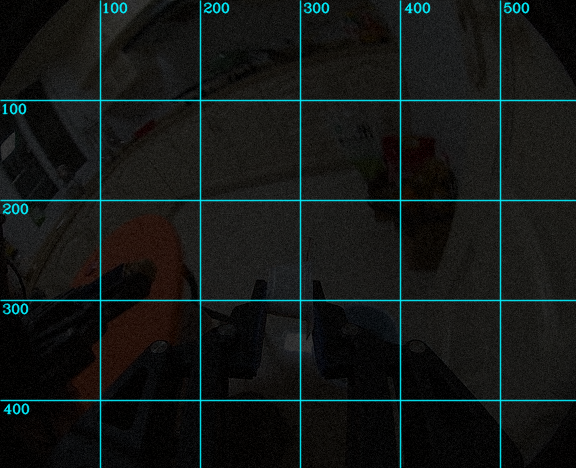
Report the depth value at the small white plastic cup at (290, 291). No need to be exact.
4 inches
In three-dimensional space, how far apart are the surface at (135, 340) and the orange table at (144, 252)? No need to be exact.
7 inches
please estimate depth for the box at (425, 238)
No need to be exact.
27 inches
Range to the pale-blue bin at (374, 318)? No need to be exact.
24 inches
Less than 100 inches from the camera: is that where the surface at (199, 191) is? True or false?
true
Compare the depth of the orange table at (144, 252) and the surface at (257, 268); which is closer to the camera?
the orange table at (144, 252)
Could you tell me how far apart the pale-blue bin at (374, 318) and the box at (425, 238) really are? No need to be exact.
14 inches
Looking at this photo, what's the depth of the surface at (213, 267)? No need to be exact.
51 inches
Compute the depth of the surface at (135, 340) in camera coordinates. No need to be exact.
8 inches
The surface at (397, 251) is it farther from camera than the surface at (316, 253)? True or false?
false
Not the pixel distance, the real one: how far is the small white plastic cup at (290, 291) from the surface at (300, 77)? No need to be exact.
50 inches
